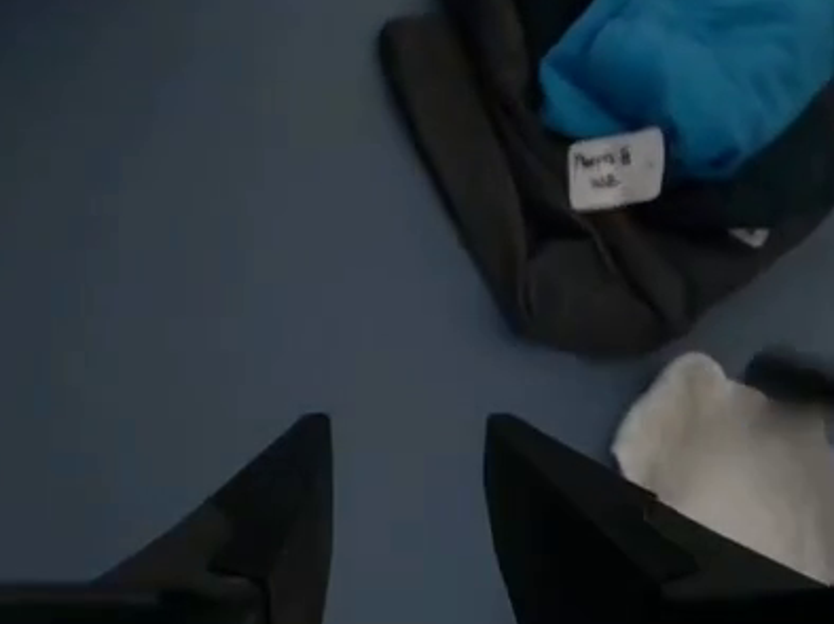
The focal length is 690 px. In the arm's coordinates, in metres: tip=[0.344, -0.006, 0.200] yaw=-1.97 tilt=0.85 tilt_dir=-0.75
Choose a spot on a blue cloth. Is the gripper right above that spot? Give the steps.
Blue cloth: at (701, 51)
Going straight down, the gripper lands at: (208, 573)
Error right in the image ≈ 0.207 m
Error up in the image ≈ 0.251 m
Image right, in the arm's axes = (cos(yaw), sin(yaw)) = (cos(-1.97), sin(-1.97)) = (-0.389, -0.921)
Image up, in the arm's axes = (-sin(yaw), cos(yaw)) = (0.921, -0.389)
Move = error right · image right + error up · image up = 0.207 · (-0.389, -0.921) + 0.251 · (0.921, -0.389) = (0.151, -0.288) m
Goal = tip + move = (0.344, -0.006) + (0.151, -0.288) = (0.495, -0.294) m
Distance to move = √(0.151² + (-0.288)²) = 0.325 m
Lined up (within 0.02 m)? 0.325 ≥ 0.02, so no
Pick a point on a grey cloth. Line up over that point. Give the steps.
Grey cloth: at (606, 280)
Going straight down, the gripper lands at: (208, 573)
Error right in the image ≈ 0.190 m
Error up in the image ≈ 0.153 m
Image right, in the arm's axes = (cos(yaw), sin(yaw)) = (cos(-1.97), sin(-1.97)) = (-0.389, -0.921)
Image up, in the arm's axes = (-sin(yaw), cos(yaw)) = (0.921, -0.389)
Move = error right · image right + error up · image up = 0.190 · (-0.389, -0.921) + 0.153 · (0.921, -0.389) = (0.067, -0.235) m
Goal = tip + move = (0.344, -0.006) + (0.067, -0.235) = (0.411, -0.241) m
Distance to move = √(0.067² + (-0.235)²) = 0.244 m
Lined up before moving (within 0.02 m)? 0.244 ≥ 0.02, so no
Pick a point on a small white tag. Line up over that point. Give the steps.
Small white tag: at (617, 166)
Going straight down, the gripper lands at: (208, 573)
Error right in the image ≈ 0.182 m
Error up in the image ≈ 0.204 m
Image right, in the arm's axes = (cos(yaw), sin(yaw)) = (cos(-1.97), sin(-1.97)) = (-0.389, -0.921)
Image up, in the arm's axes = (-sin(yaw), cos(yaw)) = (0.921, -0.389)
Move = error right · image right + error up · image up = 0.182 · (-0.389, -0.921) + 0.204 · (0.921, -0.389) = (0.117, -0.247) m
Goal = tip + move = (0.344, -0.006) + (0.117, -0.247) = (0.461, -0.253) m
Distance to move = √(0.117² + (-0.247)²) = 0.273 m
Lined up before moving (within 0.02 m)? 0.273 ≥ 0.02, so no
